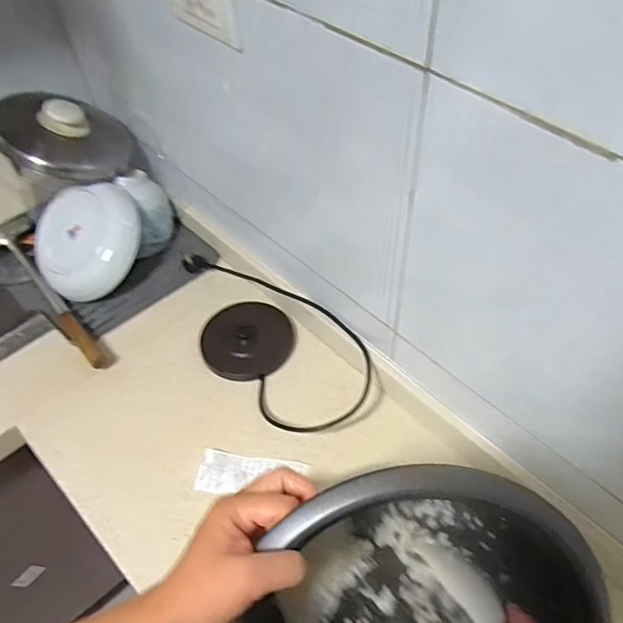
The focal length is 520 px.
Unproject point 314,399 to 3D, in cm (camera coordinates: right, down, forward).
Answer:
(0.5, 12.8, 71.2)

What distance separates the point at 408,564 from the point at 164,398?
1.417 feet

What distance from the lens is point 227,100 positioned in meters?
0.81

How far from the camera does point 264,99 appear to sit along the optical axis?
0.77 m

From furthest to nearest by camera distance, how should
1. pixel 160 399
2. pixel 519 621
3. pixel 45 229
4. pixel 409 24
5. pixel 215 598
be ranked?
1. pixel 45 229
2. pixel 409 24
3. pixel 160 399
4. pixel 519 621
5. pixel 215 598

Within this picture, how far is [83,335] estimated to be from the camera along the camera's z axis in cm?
79.5

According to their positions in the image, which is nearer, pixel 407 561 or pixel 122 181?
pixel 407 561

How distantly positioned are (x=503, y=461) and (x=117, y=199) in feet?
2.22

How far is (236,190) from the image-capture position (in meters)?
0.85

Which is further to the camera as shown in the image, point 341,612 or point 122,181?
point 122,181

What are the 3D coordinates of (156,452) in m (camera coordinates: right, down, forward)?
(-0.202, 0.189, 0.658)

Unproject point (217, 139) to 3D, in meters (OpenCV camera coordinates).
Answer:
(-0.140, -0.251, 0.847)

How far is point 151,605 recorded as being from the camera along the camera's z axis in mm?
267

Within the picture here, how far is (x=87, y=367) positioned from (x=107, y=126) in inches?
16.14

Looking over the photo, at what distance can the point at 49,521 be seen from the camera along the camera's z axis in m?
0.91

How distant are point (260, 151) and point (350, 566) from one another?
61.0 cm

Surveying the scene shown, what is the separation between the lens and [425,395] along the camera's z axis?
0.65 m

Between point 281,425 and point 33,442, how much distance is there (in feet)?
1.11

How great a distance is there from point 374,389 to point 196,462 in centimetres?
25.8

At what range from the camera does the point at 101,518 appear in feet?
2.01

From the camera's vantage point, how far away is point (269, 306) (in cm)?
81.8

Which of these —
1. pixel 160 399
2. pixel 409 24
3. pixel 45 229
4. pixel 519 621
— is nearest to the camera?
pixel 519 621

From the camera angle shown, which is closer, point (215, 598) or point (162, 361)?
point (215, 598)
